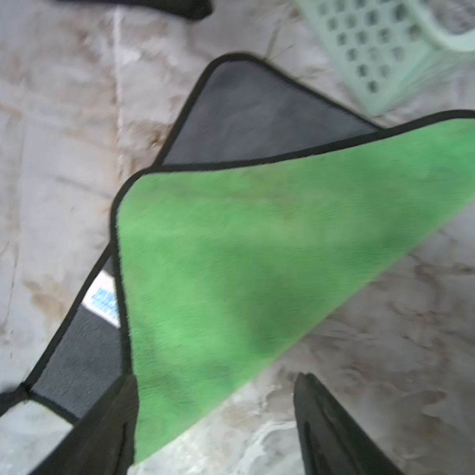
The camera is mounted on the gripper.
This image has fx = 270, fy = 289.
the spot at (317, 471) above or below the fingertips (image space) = below
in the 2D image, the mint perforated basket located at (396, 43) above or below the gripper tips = above
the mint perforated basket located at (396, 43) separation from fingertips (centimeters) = 21
